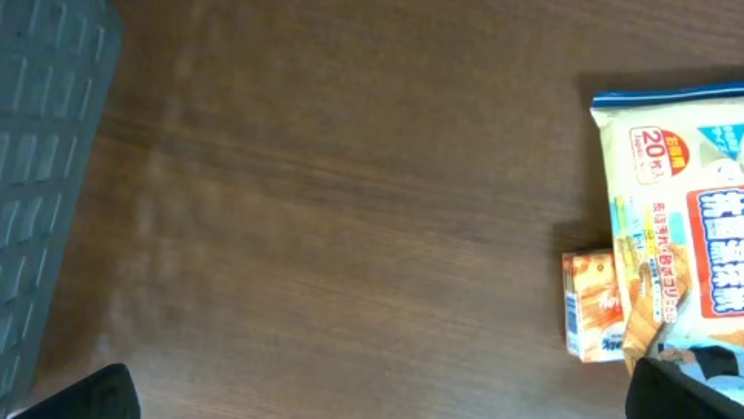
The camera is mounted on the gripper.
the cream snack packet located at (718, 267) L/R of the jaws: right
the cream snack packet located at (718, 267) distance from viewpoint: 32 centimeters
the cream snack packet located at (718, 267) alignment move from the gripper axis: 21 centimeters right and 10 centimeters down
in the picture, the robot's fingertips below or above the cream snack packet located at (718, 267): below
